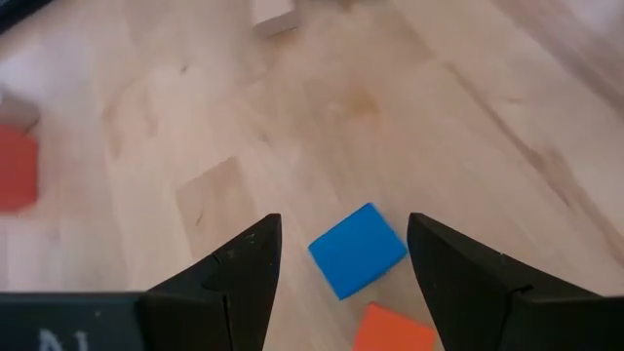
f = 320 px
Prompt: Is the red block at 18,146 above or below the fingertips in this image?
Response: The red block at 18,146 appears above the fingertips in the image.

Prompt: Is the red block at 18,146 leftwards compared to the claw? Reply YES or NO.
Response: YES

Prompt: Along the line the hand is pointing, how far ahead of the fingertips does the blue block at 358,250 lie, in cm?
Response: Projected onto the approach axis, the distance from the fingertips to the blue block at 358,250 comes to 2.6cm.

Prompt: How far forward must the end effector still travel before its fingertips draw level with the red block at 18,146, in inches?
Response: Only counting the approach direction, the red block at 18,146 is forward of the fingertip plane by 5.4in.

